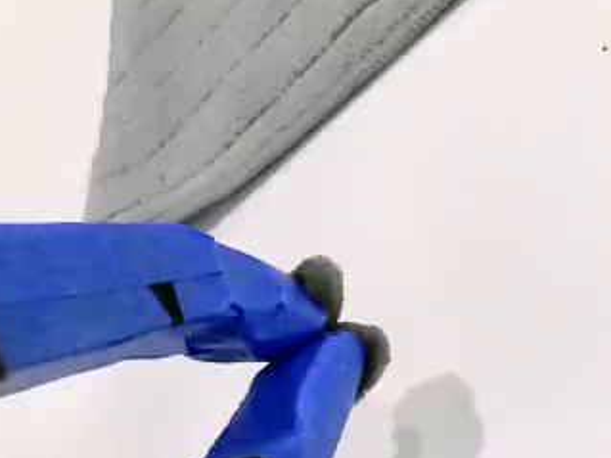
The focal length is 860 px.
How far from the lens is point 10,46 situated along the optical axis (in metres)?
0.395

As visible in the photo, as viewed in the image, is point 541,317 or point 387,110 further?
point 387,110

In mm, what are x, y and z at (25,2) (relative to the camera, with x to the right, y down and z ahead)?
(-119, -97, 396)

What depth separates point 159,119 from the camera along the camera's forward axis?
0.272 meters

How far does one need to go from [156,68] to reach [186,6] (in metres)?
0.021

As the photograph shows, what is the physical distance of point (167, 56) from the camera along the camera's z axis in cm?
28.0

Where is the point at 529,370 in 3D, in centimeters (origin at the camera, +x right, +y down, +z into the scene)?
(3.9, 2.5, 14.6)

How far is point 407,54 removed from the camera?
19.7cm

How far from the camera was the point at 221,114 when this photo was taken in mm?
246

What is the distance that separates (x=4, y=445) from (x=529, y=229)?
0.665 feet

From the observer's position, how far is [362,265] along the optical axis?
0.187m

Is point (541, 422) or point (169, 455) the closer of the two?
point (541, 422)

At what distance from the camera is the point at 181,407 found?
22.0 centimetres

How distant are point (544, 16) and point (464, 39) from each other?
21mm

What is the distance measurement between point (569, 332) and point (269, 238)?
92mm

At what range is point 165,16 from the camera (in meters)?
0.290

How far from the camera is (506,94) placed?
16.9 cm

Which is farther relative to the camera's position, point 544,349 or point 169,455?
point 169,455

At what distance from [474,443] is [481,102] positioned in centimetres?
6.8

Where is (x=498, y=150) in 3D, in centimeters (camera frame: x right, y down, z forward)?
(3.8, -1.5, 16.6)
